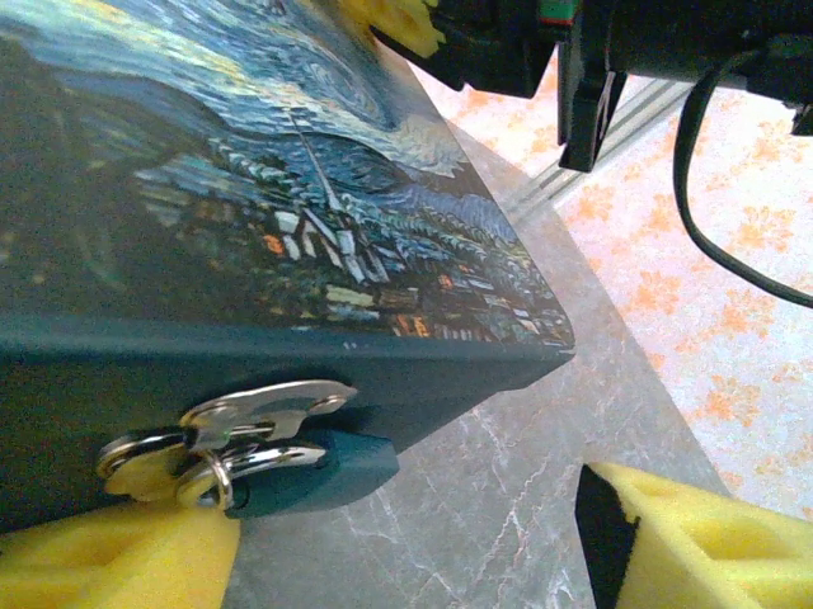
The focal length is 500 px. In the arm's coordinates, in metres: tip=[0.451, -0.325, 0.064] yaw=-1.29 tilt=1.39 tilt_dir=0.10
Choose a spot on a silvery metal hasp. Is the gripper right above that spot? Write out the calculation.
Silvery metal hasp: at (273, 406)
Going straight down, the gripper lands at: (262, 567)
Error right in the image ≈ -0.036 m, after correcting for the viewing angle (in raw pixels, the point is right of the landing spot)
Error up in the image ≈ -0.007 m, after correcting for the viewing angle (in raw pixels, the point is above the landing spot)
Image right, in the arm's axes = (cos(yaw), sin(yaw)) = (cos(-1.29), sin(-1.29)) = (0.277, -0.961)
Image up, in the arm's axes = (-sin(yaw), cos(yaw)) = (0.961, 0.277)
Move = error right * image right + error up * image up = -0.036 * (0.277, -0.961) + (-0.007) * (0.961, 0.277) = (-0.017, 0.033) m
Target = tip + move = (0.451, -0.325) + (-0.017, 0.033) = (0.434, -0.292) m
Distance to move = sqrt((-0.017)^2 + 0.033^2) = 0.037 m
Lined up (within 0.02 m)? 0.037 >= 0.02, so no
